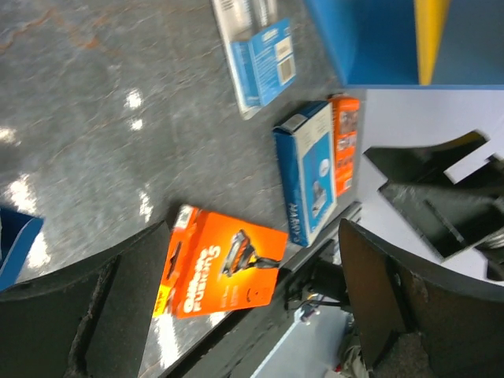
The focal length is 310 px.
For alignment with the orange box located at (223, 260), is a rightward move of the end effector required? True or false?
False
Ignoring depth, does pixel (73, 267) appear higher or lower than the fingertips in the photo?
Lower
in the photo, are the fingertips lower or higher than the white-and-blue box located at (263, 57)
Lower
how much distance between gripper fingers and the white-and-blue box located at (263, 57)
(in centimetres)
22.2 centimetres
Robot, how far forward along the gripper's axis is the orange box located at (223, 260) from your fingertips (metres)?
0.066 metres
